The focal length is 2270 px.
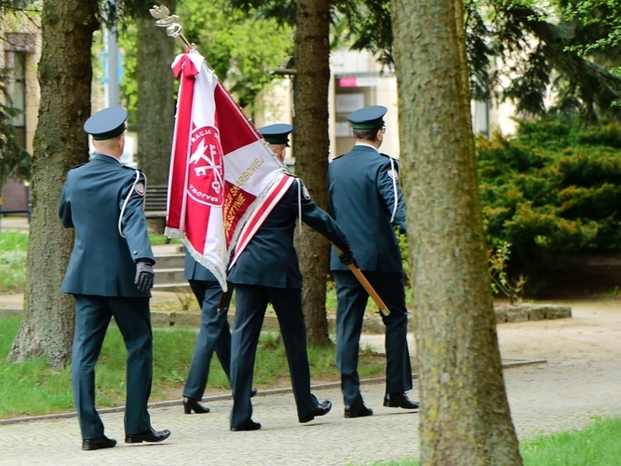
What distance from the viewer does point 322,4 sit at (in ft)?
68.5

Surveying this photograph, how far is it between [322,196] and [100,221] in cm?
783

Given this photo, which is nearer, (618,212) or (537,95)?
(537,95)

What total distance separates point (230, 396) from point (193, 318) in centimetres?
775

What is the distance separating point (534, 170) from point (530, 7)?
13.5 meters

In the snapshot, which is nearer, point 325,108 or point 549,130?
point 325,108

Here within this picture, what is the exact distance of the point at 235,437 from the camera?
14.4 m

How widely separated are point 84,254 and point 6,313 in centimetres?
1161

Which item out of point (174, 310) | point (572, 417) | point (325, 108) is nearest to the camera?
point (572, 417)

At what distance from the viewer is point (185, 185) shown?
1438cm

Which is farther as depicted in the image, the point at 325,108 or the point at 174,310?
the point at 174,310

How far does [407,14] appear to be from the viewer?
9457 mm

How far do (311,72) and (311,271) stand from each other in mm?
1840

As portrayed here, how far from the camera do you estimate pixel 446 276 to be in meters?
9.28

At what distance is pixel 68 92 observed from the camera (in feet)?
60.1

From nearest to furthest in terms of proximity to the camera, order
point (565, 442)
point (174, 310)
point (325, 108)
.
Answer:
1. point (565, 442)
2. point (325, 108)
3. point (174, 310)

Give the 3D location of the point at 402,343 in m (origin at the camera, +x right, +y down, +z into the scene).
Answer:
(0.66, 0.80, 16.34)

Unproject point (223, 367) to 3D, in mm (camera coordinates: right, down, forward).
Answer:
(-666, 1034, 17408)

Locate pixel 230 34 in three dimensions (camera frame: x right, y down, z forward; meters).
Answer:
(-2.37, -5.85, 67.02)

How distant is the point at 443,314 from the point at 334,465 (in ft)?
11.1

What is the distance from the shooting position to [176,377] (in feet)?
61.4

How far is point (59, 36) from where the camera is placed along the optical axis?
18.2 m

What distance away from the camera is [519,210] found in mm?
33437
